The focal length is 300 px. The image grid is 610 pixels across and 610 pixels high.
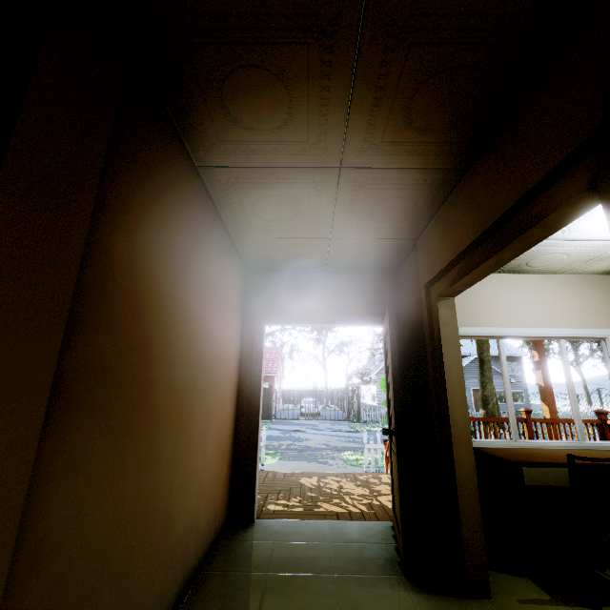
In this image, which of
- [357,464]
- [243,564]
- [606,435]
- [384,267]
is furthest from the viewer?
[357,464]

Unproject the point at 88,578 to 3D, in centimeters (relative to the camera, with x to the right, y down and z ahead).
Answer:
(-79, 100, 112)

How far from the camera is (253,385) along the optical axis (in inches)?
139

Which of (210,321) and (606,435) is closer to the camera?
(210,321)

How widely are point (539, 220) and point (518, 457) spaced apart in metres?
2.22

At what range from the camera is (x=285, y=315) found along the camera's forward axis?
3.76 metres

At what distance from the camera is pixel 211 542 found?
2561 mm

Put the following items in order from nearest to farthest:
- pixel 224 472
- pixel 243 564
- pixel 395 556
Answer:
pixel 243 564, pixel 395 556, pixel 224 472

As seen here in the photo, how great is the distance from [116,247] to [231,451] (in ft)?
8.62

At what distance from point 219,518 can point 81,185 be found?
9.74 feet

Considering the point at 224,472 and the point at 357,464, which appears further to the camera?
the point at 357,464

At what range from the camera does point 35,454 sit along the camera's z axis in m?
0.90

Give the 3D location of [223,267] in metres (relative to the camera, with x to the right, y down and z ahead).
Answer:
(-0.76, -0.35, 2.83)

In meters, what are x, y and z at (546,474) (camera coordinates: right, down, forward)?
(2.59, 1.81, 3.27)

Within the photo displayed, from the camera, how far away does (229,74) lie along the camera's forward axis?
4.89 feet

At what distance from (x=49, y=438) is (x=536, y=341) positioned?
796cm

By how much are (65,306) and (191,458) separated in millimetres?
1570

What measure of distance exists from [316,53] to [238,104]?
487 mm

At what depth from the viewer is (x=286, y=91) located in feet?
5.14

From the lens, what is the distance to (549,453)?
2850mm

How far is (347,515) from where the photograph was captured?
3404 mm

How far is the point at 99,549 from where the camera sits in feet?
3.86

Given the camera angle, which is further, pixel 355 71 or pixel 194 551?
pixel 194 551
